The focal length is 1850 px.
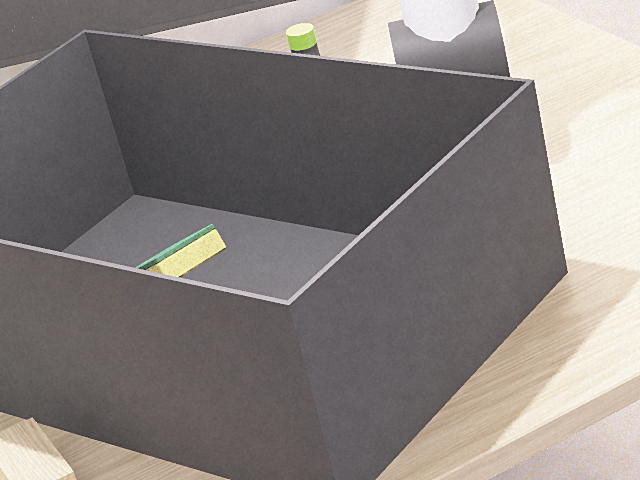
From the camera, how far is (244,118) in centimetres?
203.0

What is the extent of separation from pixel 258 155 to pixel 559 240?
1.244 feet

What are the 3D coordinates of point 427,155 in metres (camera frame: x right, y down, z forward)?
(0.110, -0.087, 1.893)

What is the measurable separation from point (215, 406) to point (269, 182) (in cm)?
46.8

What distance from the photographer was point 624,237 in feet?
6.251

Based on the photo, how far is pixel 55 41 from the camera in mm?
2251

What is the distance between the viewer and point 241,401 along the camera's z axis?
1.619 m

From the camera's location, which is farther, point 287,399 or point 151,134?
point 151,134

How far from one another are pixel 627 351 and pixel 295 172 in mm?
467

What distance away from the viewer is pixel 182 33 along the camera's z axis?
98.26 inches

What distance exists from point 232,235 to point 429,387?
0.456 m

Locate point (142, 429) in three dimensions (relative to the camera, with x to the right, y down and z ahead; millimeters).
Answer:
(-167, 178, 1737)

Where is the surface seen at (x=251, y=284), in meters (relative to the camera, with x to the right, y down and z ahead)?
(-0.073, 0.048, 1.980)

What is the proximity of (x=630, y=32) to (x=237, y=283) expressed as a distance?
2248 mm

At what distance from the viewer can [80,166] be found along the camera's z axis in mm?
2140

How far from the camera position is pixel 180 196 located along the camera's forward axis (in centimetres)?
216.9

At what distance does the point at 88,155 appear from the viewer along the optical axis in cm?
214.8

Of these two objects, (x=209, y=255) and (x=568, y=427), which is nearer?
(x=568, y=427)

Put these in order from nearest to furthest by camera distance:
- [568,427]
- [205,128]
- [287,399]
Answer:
[287,399], [568,427], [205,128]

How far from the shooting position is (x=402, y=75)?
1.854 m

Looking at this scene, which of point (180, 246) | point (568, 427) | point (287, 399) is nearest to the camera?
point (287, 399)

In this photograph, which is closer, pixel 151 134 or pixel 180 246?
pixel 180 246

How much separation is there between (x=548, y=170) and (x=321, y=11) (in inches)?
33.24
